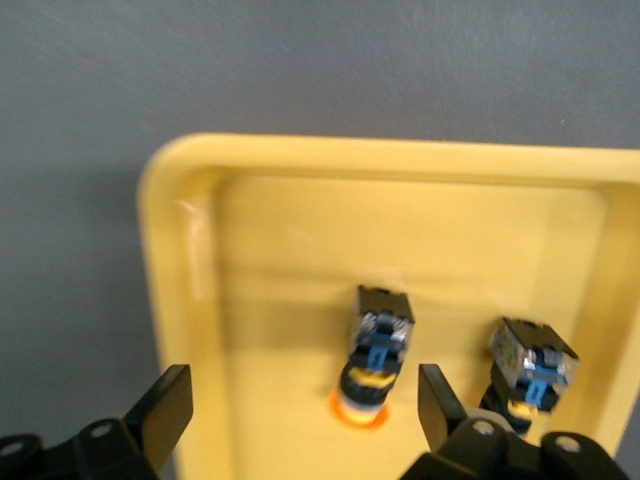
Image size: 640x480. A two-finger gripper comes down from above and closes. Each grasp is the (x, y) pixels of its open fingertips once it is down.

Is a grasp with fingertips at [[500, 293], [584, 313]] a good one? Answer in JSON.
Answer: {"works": false, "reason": "misses"}

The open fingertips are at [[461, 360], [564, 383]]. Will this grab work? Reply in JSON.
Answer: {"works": true}

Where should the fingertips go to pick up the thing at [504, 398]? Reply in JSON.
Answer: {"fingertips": [[497, 419], [524, 299]]}

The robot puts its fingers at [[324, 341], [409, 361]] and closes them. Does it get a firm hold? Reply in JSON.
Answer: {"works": true}

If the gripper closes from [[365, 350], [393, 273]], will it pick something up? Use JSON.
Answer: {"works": false, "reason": "finger_hits_object"}

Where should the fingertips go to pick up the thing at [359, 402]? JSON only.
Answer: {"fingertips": [[323, 344], [410, 357]]}

